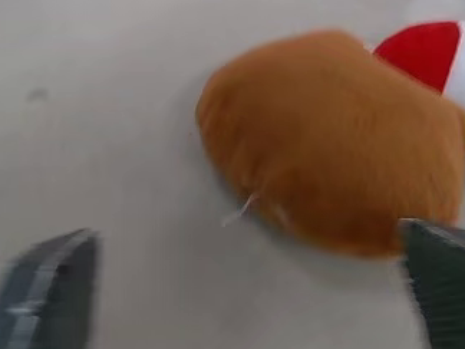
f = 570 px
What width must the gripper clear to close on the orange-brown plush toy? A rough figure will do.
0.09 m

Compute the depth of the orange-brown plush toy in camera coordinates. A rough figure will do.
0.17 m

